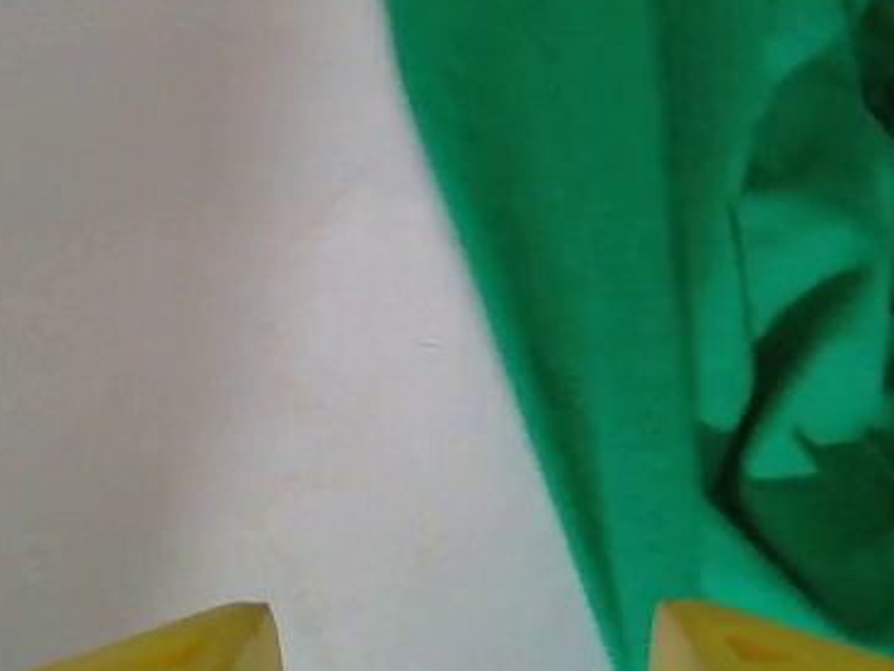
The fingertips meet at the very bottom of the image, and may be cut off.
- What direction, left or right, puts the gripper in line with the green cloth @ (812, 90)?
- Right.
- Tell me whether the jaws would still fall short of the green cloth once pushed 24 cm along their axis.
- Nope.
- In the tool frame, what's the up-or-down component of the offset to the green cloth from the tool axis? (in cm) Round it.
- Up by 2 cm.
